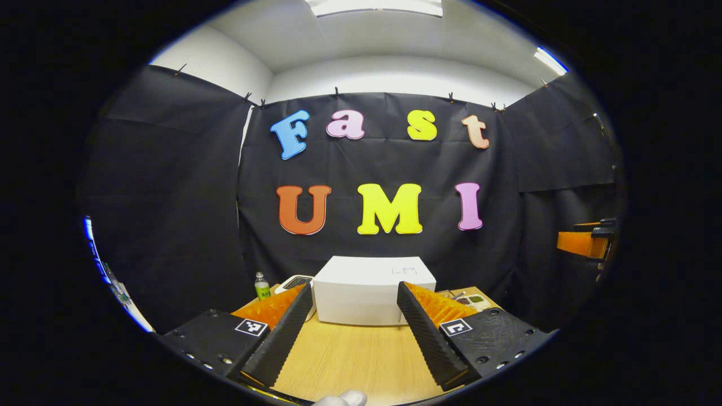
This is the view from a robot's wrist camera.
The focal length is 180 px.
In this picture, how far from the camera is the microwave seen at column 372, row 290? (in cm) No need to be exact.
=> The microwave seen at column 372, row 290 sits about 48 centimetres away.
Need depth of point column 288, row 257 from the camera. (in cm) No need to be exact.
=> The depth is 88 centimetres.
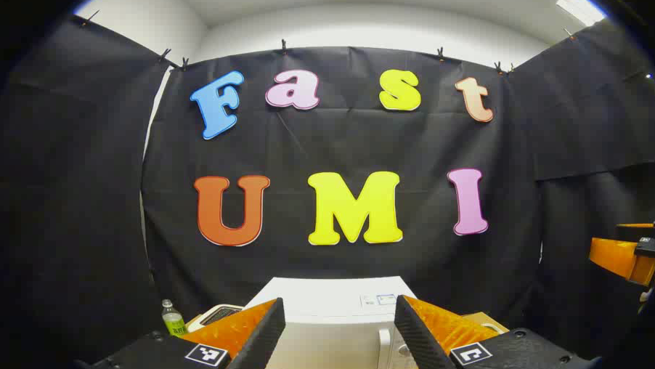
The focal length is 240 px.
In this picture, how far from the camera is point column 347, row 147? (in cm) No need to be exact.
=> Point column 347, row 147 sits about 83 centimetres away.
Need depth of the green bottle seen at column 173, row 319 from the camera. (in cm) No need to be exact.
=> The depth is 41 centimetres.
